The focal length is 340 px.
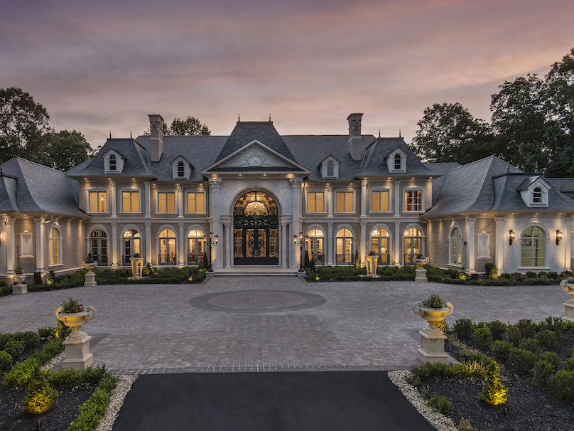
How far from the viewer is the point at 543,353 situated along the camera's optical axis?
8410 mm

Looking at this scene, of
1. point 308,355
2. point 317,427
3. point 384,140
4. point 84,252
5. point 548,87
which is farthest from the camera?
point 548,87

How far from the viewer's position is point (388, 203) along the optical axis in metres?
27.8

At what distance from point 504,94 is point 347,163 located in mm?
29721

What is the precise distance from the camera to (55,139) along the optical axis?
38.3 m

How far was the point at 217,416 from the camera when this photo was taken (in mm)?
6141

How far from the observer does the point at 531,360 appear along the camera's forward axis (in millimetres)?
8105

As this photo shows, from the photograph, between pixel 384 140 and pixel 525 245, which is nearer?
pixel 525 245

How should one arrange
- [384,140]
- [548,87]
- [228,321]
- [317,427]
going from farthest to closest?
[548,87] > [384,140] > [228,321] > [317,427]

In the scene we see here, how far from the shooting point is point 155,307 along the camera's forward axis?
47.4ft

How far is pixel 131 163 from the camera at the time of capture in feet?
85.6

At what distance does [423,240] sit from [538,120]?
28.0 metres

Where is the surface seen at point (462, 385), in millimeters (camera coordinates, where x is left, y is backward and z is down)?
(-3746, -7660, 3691)

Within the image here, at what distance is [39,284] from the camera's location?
19258 millimetres

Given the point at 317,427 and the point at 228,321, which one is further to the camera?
the point at 228,321

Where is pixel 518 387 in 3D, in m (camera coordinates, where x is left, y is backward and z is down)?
(-4.86, -7.58, 3.66)

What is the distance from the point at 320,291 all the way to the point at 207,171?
12.6 m

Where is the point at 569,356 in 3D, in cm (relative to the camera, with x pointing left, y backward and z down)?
(-708, -921, 359)

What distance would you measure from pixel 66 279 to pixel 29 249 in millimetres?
3250

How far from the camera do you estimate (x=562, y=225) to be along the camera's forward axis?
24.3 metres

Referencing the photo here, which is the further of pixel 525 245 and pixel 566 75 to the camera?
pixel 566 75

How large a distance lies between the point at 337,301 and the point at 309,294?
2.15 m

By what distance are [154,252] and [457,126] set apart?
4220 centimetres
